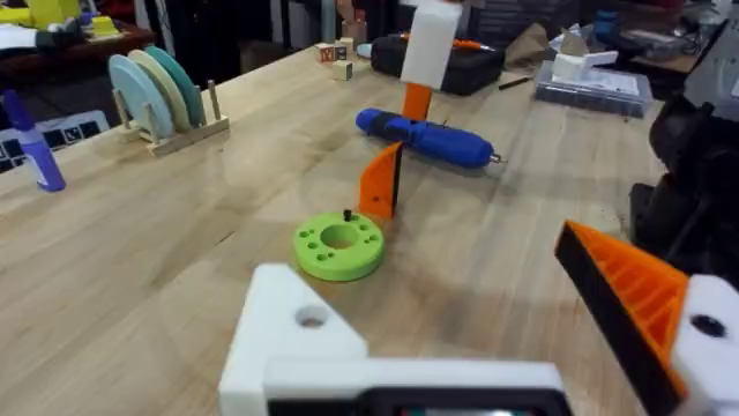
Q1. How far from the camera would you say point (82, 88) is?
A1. 1.364 m.

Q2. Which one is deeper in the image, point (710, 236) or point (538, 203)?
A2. Point (538, 203).

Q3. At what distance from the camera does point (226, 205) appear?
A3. 0.481 m.

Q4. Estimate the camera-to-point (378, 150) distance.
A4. 0.606 m.

